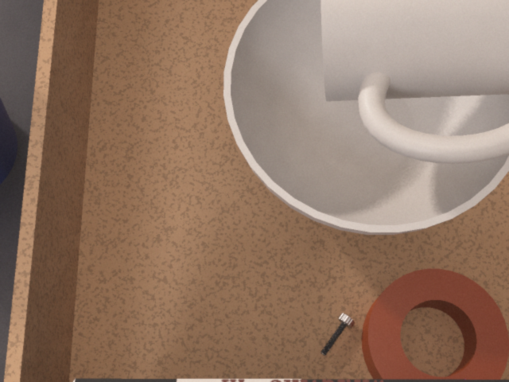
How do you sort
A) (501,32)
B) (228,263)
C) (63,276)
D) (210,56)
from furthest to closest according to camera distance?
1. (210,56)
2. (228,263)
3. (63,276)
4. (501,32)

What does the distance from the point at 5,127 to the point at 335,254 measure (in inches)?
6.28

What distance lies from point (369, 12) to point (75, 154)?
14.7 centimetres

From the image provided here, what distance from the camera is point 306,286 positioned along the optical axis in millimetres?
338

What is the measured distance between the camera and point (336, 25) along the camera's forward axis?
26.9 centimetres

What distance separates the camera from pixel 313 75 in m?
0.366

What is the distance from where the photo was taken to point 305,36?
1.178 ft

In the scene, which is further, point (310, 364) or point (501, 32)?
point (310, 364)

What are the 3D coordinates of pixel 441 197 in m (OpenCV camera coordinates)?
(0.083, 0.003, 0.330)

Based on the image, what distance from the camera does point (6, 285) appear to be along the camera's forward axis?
34.0 cm

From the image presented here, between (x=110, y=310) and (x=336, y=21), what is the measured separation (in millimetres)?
162

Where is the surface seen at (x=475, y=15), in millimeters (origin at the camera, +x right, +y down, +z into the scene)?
(78, -62, 262)

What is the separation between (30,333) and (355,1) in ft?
0.543

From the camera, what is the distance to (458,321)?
1.081 feet

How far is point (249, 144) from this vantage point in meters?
0.326

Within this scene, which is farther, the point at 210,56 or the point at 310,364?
the point at 210,56

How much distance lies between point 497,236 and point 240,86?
0.452 ft

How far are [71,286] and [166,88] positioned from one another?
0.354 feet

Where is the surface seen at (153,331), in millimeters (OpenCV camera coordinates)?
(-45, 62, 331)

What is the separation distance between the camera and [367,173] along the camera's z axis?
0.351 meters

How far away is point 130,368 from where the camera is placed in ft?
1.070

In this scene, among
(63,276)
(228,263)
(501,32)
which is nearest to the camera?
(501,32)

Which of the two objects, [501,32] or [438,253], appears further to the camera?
[438,253]
